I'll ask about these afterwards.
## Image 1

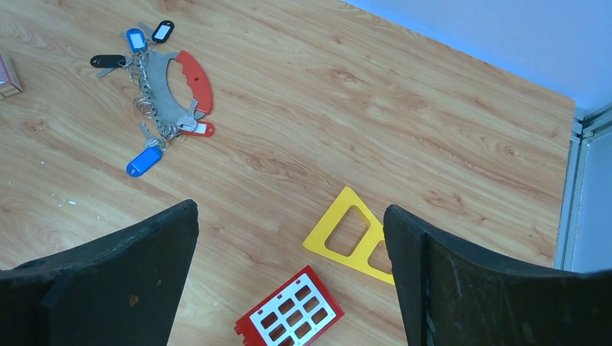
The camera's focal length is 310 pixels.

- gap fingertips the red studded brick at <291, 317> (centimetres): 21.9
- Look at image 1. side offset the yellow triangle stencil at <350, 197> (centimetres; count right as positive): +6.5
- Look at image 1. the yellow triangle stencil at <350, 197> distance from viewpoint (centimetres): 39.2
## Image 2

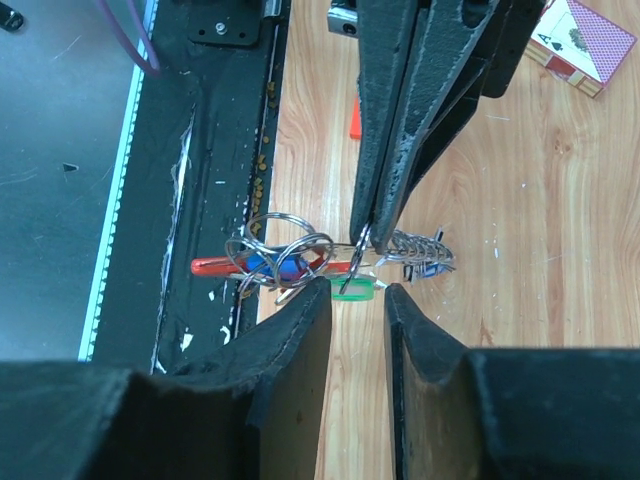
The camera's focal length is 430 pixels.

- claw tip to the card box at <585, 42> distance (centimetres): 38.9
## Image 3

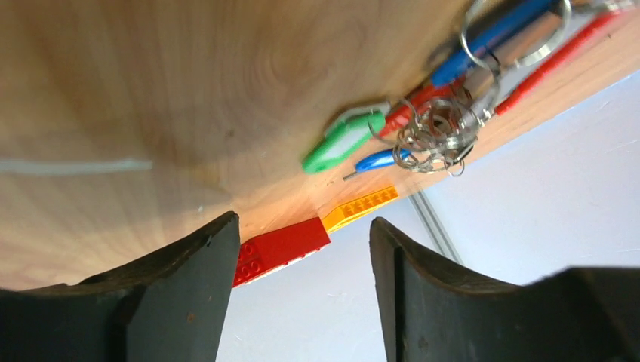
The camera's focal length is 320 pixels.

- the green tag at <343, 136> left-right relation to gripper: right
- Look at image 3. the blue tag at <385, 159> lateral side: right
